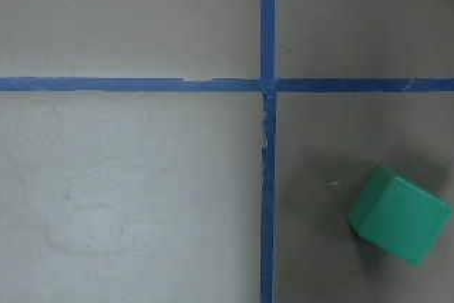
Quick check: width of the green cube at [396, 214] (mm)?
61 mm
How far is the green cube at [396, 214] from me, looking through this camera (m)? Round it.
0.45 m
